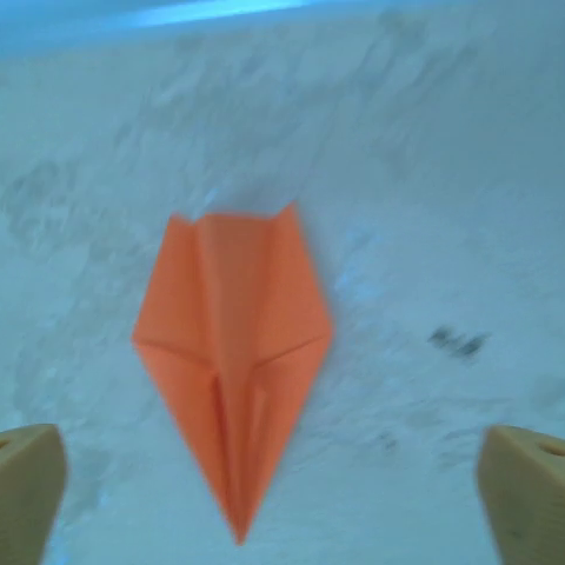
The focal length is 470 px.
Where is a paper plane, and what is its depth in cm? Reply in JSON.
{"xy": [237, 377], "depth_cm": 28.2}
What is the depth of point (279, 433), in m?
0.27
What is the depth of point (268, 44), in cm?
37.4
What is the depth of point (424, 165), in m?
0.32
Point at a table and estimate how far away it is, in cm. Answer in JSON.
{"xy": [483, 177], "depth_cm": 31.3}
